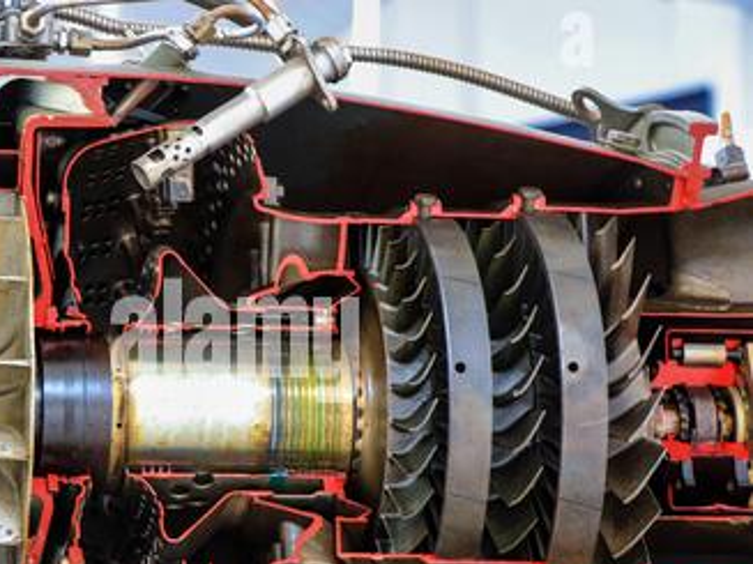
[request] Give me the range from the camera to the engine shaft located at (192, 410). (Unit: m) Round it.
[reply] 1.5 m
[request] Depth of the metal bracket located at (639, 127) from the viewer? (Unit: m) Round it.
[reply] 1.6 m
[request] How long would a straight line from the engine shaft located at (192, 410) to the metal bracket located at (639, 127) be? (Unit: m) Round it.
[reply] 0.4 m
